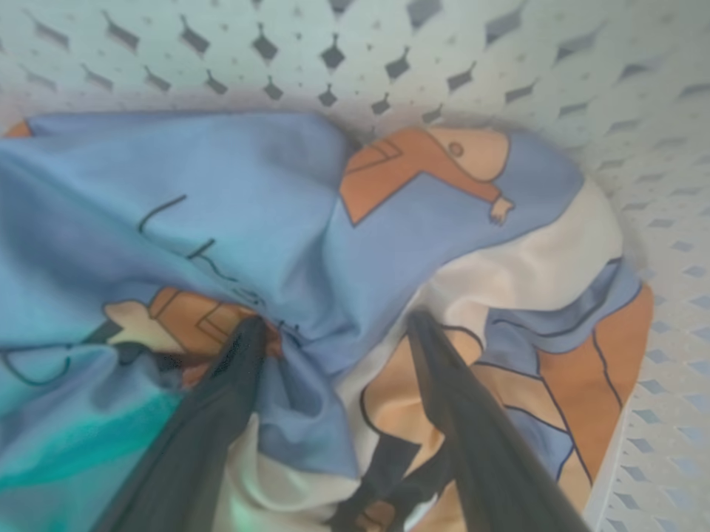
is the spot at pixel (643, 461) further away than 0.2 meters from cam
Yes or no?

no

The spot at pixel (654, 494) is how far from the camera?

12.1 centimeters

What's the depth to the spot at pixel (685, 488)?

11.1 centimeters

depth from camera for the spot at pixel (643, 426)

12.3 centimeters

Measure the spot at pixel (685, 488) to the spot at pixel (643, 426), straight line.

2.0 centimeters

